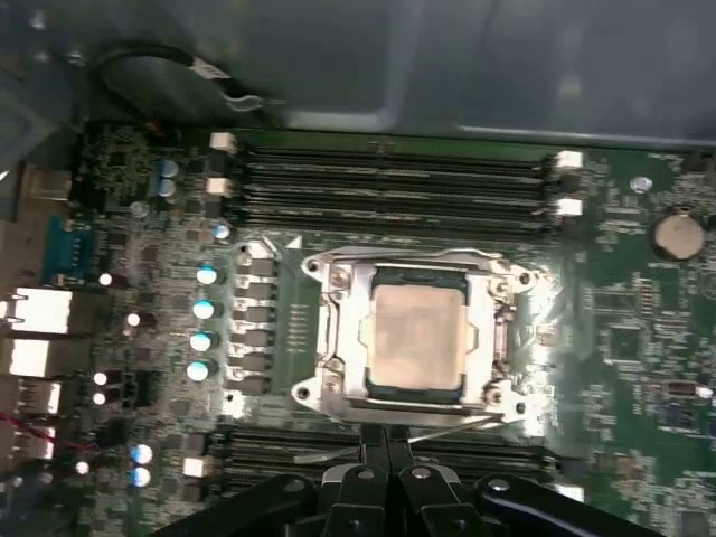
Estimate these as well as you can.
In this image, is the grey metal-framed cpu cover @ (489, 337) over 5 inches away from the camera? Yes
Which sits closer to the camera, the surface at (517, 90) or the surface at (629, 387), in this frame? The surface at (517, 90), by the look of it.
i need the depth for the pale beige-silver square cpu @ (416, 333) Depth: 7.4 inches.
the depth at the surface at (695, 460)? 7.4 inches, roughly.
